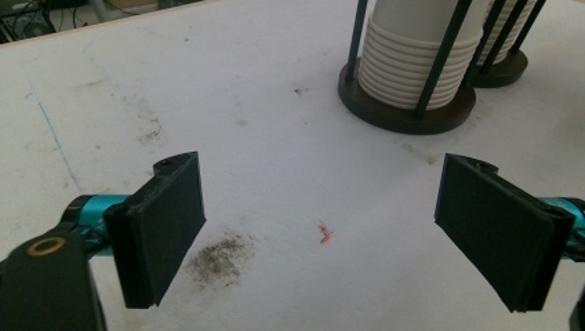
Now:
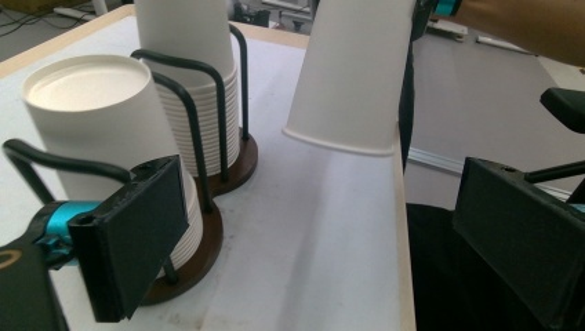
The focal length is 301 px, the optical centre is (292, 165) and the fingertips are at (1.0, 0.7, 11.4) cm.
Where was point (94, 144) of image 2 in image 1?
out of view
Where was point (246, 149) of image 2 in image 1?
[513, 58]
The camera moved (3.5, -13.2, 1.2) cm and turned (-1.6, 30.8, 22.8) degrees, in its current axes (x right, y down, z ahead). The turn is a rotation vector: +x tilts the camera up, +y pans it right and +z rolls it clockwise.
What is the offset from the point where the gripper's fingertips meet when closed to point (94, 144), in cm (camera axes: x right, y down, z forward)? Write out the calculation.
Same point in image 1: out of view, so can't triangulate
Depth ~ 13.2 cm
Right of the camera = (x - centre x) * depth / focal length = (94 - 292) * 13.2 / 301 = -8.7 cm
Down from the camera = (y - centre y) * depth / focal length = (144 - 165) * 13.2 / 301 = -0.9 cm
Offset = (right, down, depth) - fingertips = (-8.7, -0.9, 13.2) - (1.0, 0.7, 11.4) = (-9.7, -1.6, 1.8) cm
Is that point where the fingertips would close? no
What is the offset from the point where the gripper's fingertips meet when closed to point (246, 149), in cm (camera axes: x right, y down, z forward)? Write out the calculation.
Same point in image 1: (513, 58)
Lens distortion: small
Corrected for the turn = (513, 58) rotated by (1.6, -30.8, -22.8) degrees = (278, 30)
Shift in y = 30 - 149 = -119 px
Pixels from centre = 30 - 165 = -135 px
Depth = (focal length * move down - pixels from centre * move ahead) / shift = (301 * (-13.2) - (-135) * 1.2) / (-119) = (-3973.2 - (-162)) / (-119) = -3811.2 / (-119) = 32.0 cm
Right of the camera = (x - centre x) * depth / focal length = (246 - 292) * 32.0 / 301 = -4.9 cm
Down from the camera = (y - centre y) * depth / focal length = (149 - 165) * 32.0 / 301 = -1.7 cm
Offset = (right, down, depth) - fingertips = (-4.9, -1.7, 32.0) - (1.0, 0.7, 11.4) = (-5.9, -2.4, 20.6) cm
Is that point where the fingertips would close? no
